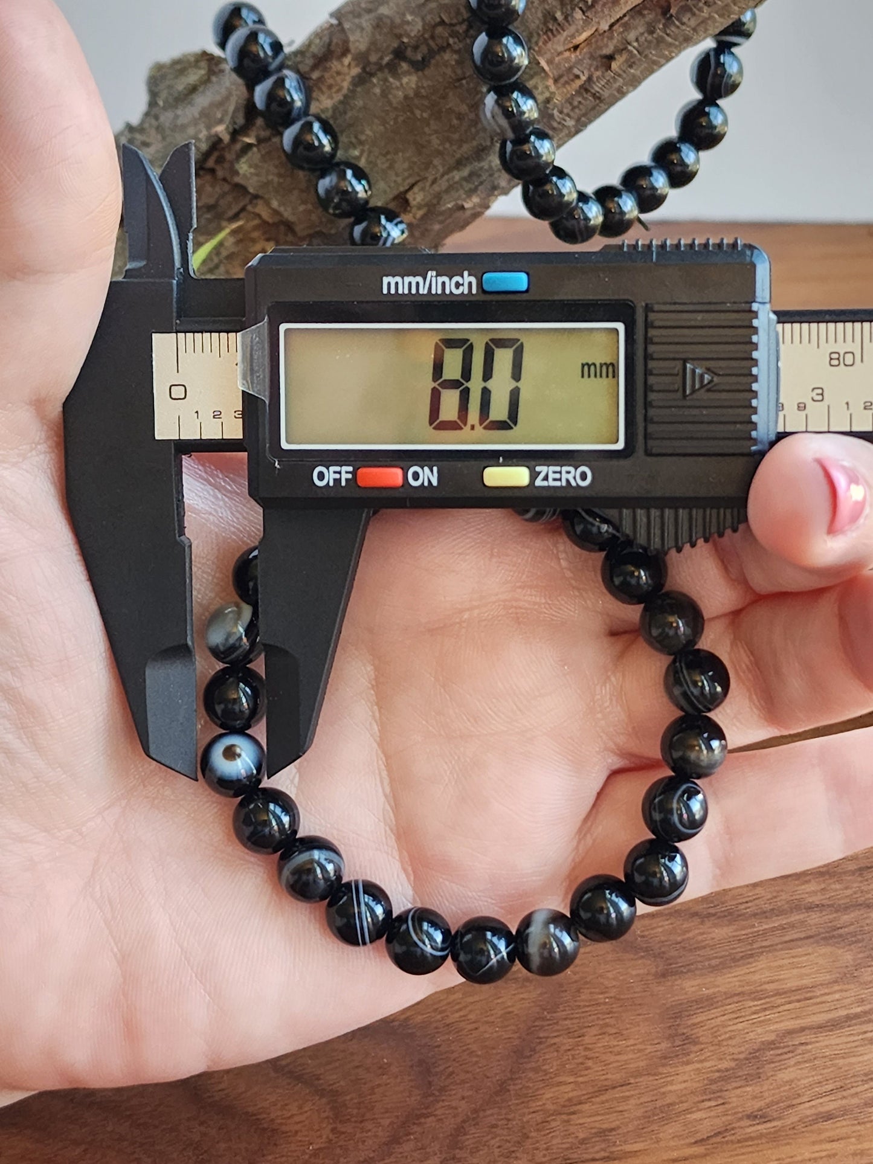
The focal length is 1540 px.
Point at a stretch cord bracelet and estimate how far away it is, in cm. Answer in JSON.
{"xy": [484, 934], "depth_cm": 18.8}
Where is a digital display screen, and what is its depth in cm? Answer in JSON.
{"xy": [452, 385], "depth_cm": 17.8}
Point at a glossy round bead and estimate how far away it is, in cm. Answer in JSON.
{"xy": [359, 913], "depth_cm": 18.8}
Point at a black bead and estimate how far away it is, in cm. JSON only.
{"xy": [546, 942], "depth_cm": 18.7}
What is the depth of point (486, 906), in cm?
19.6
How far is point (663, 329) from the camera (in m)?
0.176
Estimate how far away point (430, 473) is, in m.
0.179
